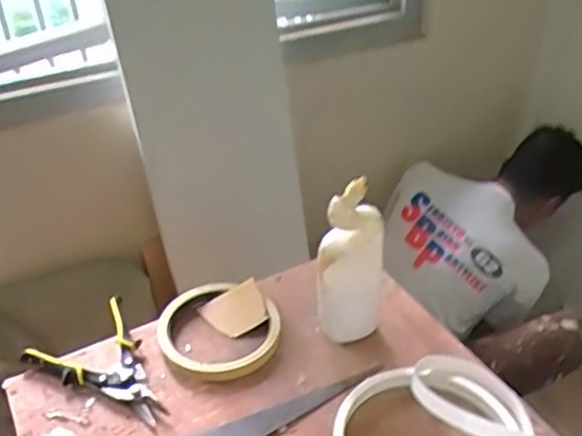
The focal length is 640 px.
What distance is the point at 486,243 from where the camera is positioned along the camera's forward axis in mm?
1472

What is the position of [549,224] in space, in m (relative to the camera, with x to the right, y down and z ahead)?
(0.632, 0.017, 1.593)

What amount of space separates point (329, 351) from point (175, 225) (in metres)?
0.454

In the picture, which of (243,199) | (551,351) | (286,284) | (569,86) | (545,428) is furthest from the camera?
(569,86)

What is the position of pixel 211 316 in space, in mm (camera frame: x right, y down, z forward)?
(-124, 154, 993)

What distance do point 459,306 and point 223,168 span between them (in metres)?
0.674

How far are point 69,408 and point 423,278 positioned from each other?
85.9 centimetres

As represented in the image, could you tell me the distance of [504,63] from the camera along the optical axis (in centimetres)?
155.5

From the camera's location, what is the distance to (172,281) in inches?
54.12

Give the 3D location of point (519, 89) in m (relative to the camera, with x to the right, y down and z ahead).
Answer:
(0.560, -0.315, 1.592)

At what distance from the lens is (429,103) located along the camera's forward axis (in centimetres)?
160.2

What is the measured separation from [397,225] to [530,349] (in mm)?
397

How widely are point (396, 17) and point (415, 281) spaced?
60.3 centimetres

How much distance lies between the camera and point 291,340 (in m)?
0.973

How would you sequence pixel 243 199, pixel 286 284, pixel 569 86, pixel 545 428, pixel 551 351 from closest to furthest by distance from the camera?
pixel 545 428 < pixel 286 284 < pixel 243 199 < pixel 551 351 < pixel 569 86

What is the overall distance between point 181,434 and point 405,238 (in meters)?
0.834

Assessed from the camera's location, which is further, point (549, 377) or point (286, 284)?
point (549, 377)

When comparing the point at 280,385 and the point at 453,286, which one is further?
the point at 453,286

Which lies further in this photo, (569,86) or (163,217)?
(569,86)

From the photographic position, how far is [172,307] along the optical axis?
3.259 ft

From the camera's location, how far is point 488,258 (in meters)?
1.450

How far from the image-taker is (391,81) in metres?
1.543

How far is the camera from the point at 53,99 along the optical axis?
3.850 ft
